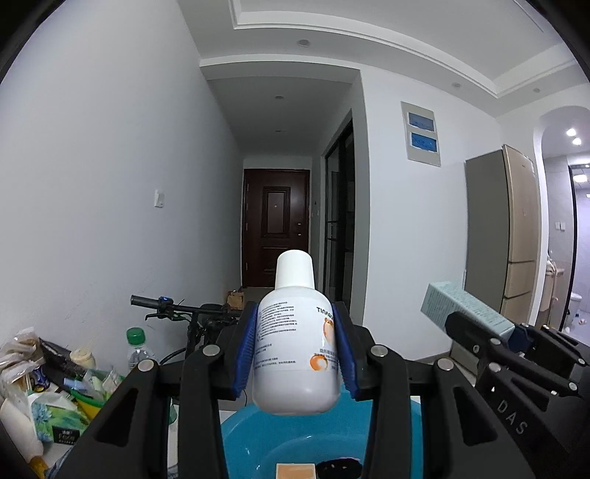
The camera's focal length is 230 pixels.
**Question:** What distance separates the white bottle at (295, 343) from the camera?
Options: 0.08 m | 0.18 m | 0.02 m | 0.04 m
**Answer:** 0.08 m

**Question:** Which one is closer up, the point at (237, 349) or the blue basin at (350, 430)?
Options: the blue basin at (350, 430) | the point at (237, 349)
**Answer:** the point at (237, 349)

**Question:** In the actual world, the blue basin at (350, 430) is how far from the white bottle at (295, 343)?
Options: 0.53 m | 0.26 m | 0.77 m | 0.37 m
**Answer:** 0.37 m

**Question:** How far is the point at (264, 230) from me, looking through this camera?
Options: 4.05 m | 2.61 m | 1.68 m
**Answer:** 4.05 m

**Question:** What is the depth value of the point at (348, 282)?
Options: 2.25 m | 1.37 m
**Answer:** 2.25 m

**Question:** The point at (480, 267) — depth?
Options: 1.97 m | 2.98 m | 1.30 m
**Answer:** 1.30 m

**Question:** Give me the depth of the point at (330, 242).
Options: 1.55 m | 0.81 m | 0.42 m | 2.95 m
**Answer:** 2.95 m

**Question:** Straight-line distance, the point at (480, 267) to the point at (348, 282)?
Options: 0.71 m | 2.40 m | 1.31 m
**Answer:** 1.31 m

